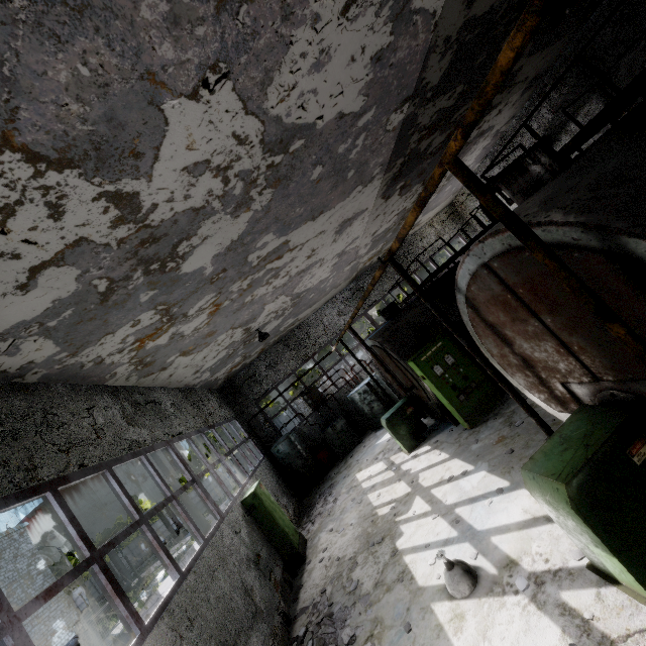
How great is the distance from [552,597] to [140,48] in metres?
7.17

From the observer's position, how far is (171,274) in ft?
19.3

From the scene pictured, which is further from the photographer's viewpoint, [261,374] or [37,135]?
[261,374]

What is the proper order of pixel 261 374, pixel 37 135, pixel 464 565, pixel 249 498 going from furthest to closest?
pixel 261 374, pixel 249 498, pixel 464 565, pixel 37 135

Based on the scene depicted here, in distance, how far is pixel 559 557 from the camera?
4.14 metres

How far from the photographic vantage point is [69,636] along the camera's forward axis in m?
26.3

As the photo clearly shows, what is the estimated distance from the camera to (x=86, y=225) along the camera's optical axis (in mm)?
3891

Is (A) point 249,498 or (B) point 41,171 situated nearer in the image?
(B) point 41,171

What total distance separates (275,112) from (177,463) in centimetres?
816

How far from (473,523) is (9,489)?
6987mm

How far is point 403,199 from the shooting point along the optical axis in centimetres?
1243

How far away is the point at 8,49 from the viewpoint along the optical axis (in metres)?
2.31

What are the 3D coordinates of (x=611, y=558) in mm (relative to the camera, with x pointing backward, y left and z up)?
(-3223, -2875, -2352)

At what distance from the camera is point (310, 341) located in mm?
18328

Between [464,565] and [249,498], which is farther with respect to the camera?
[249,498]

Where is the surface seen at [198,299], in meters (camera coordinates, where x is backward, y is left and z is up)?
(-7.43, 2.87, 0.55)

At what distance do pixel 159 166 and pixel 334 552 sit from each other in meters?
9.54

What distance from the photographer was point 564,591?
148 inches

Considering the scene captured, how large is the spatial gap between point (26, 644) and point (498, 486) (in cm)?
691

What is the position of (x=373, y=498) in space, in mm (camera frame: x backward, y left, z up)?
(-9688, -1529, -5252)

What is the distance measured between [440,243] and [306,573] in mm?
17968

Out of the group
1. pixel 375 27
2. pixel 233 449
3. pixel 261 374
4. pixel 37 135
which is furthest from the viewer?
pixel 261 374

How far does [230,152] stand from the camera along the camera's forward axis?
453 centimetres
